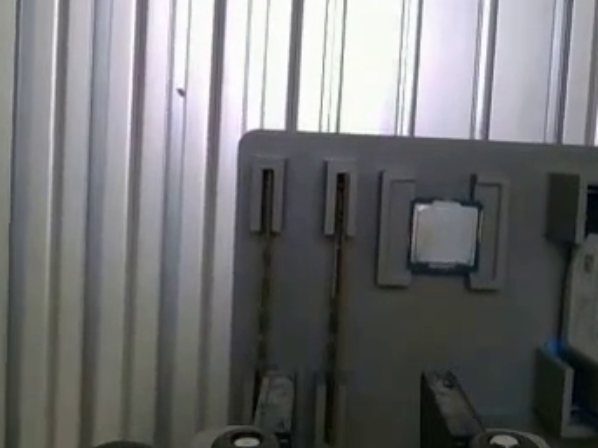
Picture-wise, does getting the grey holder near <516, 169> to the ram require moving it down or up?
down

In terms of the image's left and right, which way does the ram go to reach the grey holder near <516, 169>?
right

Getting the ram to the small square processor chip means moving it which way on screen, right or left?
right

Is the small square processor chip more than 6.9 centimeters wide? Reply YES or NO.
NO

